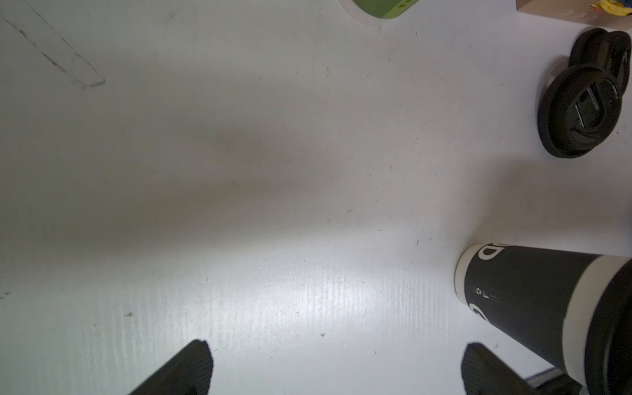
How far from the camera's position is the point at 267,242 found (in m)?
0.183

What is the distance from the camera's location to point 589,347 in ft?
0.409

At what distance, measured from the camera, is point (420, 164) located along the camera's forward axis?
218 millimetres

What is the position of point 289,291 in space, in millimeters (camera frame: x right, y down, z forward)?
(-19, 64, 188)

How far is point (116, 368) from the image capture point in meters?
0.159

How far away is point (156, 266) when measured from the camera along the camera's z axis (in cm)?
16.4

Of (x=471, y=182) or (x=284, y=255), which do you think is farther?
(x=471, y=182)

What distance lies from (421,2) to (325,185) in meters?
0.163

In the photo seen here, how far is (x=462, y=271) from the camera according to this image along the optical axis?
226mm

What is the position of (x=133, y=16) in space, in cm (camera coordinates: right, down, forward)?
(-10.0, -9.3, 15.8)

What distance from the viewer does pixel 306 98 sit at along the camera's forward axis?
0.187 m

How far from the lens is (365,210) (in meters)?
0.204

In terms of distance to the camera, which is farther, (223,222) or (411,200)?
(411,200)

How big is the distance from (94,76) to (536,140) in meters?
0.371

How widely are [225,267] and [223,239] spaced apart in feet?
0.058

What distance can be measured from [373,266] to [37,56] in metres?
0.230

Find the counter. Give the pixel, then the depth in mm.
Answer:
(248, 180), 178 mm

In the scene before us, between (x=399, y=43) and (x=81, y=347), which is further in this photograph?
(x=399, y=43)
